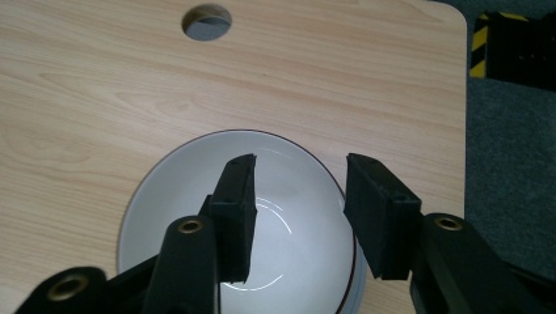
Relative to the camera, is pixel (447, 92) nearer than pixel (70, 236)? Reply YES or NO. NO
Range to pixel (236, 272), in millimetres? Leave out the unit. 75
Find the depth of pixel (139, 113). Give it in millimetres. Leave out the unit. 243
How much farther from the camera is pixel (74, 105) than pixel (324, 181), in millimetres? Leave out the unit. 93
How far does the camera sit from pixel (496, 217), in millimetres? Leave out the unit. 877
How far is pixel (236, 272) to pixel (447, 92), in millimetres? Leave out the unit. 259
